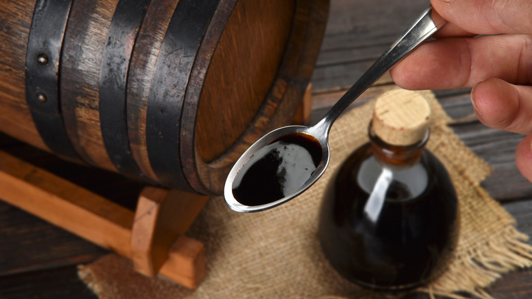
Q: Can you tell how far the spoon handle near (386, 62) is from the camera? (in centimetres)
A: approximately 33.8 cm
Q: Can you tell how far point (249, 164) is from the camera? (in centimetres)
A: approximately 33.9 cm
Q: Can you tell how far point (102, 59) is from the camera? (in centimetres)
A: approximately 35.1 cm
